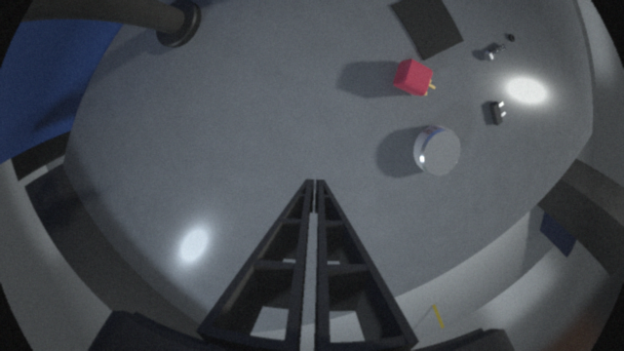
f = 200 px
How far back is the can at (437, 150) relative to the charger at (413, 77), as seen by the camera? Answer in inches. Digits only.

2.0

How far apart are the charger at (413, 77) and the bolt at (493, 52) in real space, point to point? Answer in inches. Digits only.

8.8

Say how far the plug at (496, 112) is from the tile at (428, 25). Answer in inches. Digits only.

8.4

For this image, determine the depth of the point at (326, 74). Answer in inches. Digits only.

11.0

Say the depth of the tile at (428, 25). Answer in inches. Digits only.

9.2

